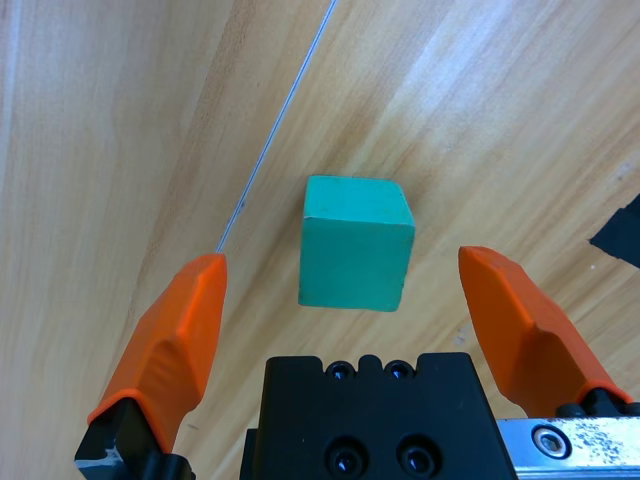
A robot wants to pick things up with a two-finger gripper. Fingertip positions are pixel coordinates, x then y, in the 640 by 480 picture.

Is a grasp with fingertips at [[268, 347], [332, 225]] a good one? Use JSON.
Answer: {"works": false, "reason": "finger_hits_object"}

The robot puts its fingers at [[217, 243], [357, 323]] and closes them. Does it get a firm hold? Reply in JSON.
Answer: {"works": false, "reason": "slips"}

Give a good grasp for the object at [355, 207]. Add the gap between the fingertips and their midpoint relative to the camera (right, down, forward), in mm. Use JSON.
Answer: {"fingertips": [[278, 224], [422, 231]], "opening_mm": 63, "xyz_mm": [14, -6, 173]}

